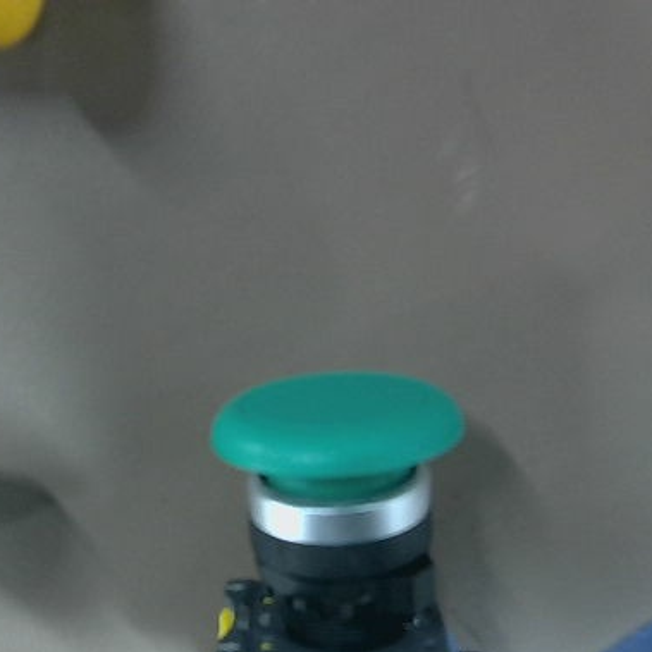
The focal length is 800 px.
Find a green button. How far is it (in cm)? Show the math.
Location: (331, 437)
Edge pixels: (212, 437), (460, 437)
Apparent span = 460 - 212 = 248 px
Real span: about 3.9 cm
Distance from the camera = focal length * real span / apparent span = 800 * 3.9 / 248 = 12.6 cm
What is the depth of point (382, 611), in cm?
12.8
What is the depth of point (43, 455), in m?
0.148
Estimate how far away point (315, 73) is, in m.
0.132
